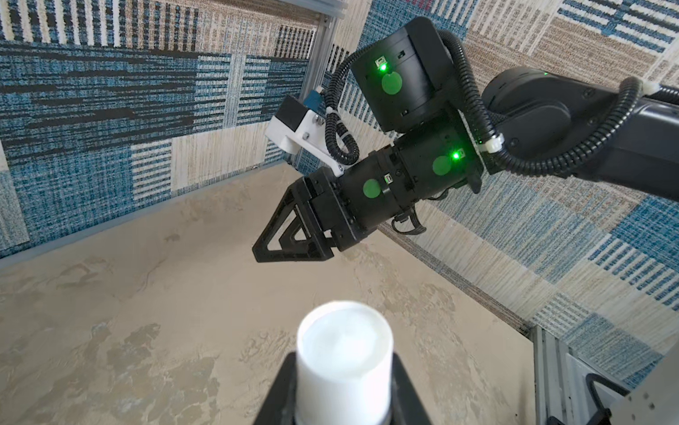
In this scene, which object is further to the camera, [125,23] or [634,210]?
[634,210]

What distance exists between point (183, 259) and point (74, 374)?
18.2 centimetres

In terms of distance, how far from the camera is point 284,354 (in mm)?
434

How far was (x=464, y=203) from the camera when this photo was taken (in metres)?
0.674

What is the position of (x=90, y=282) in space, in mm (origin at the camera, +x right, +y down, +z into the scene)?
(-335, 87, 413)

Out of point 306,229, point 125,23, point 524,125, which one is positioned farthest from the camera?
point 125,23

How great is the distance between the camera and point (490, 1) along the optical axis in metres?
0.520

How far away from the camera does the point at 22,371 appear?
0.326 metres

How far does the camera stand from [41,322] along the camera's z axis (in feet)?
1.184

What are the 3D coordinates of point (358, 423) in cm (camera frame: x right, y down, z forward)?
(0.4, 4.3, 6.8)

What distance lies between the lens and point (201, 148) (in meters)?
0.608

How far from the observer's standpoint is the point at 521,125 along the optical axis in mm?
194

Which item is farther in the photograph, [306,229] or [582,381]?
[582,381]

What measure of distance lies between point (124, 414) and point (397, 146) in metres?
0.381

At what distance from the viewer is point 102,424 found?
317 mm

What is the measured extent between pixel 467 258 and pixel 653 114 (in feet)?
1.843

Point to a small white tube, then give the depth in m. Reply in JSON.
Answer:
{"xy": [345, 357], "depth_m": 0.068}

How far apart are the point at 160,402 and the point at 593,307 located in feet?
2.509
